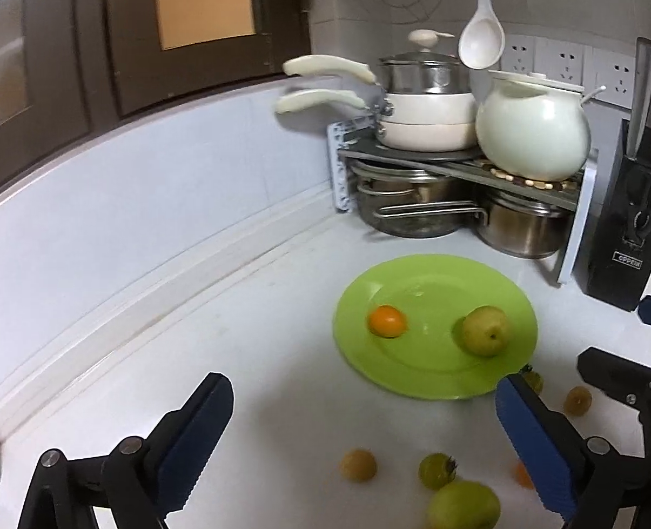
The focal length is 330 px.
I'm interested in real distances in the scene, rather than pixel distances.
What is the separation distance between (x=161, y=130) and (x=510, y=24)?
0.56m

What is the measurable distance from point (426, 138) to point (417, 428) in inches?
14.59

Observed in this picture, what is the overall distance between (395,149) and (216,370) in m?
0.39

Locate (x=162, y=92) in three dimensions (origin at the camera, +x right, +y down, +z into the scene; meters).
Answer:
(-0.240, -0.246, 0.392)

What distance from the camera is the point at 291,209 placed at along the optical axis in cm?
54.4

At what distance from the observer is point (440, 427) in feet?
0.81

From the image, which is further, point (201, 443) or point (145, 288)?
point (145, 288)

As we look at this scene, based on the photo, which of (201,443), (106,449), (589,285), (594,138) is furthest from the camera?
(594,138)

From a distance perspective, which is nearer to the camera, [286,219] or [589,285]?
[589,285]

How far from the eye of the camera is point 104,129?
35.3cm

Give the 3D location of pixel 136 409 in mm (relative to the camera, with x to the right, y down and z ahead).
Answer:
(-214, 154, 301)

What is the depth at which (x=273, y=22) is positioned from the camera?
1.507 ft

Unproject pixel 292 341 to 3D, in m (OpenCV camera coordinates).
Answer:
(-0.038, 0.085, 0.364)

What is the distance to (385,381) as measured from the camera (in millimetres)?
278

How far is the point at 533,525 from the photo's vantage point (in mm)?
154

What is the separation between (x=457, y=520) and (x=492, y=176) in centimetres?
37.4

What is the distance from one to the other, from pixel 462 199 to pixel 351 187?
0.645 ft

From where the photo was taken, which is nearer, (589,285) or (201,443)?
(201,443)

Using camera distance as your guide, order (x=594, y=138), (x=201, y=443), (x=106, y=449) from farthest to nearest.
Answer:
1. (x=594, y=138)
2. (x=106, y=449)
3. (x=201, y=443)

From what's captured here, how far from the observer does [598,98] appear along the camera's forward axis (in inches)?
13.48

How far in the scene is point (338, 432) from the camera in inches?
10.36

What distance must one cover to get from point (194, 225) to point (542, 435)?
45.9 centimetres

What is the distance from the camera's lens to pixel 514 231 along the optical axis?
16.30 inches
